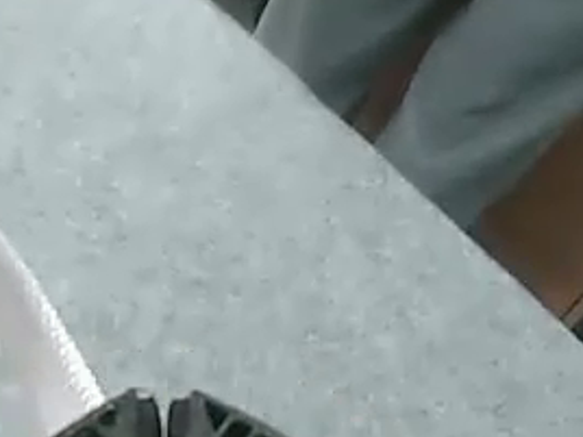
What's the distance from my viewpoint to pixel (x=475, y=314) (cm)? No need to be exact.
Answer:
54 cm
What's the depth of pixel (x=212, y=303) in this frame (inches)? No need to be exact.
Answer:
18 in
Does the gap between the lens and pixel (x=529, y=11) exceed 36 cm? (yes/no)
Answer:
yes
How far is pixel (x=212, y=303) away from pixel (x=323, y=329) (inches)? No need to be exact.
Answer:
2 in
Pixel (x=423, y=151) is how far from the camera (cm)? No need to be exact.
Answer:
90 cm
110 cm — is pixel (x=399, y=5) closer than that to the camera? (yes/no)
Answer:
yes
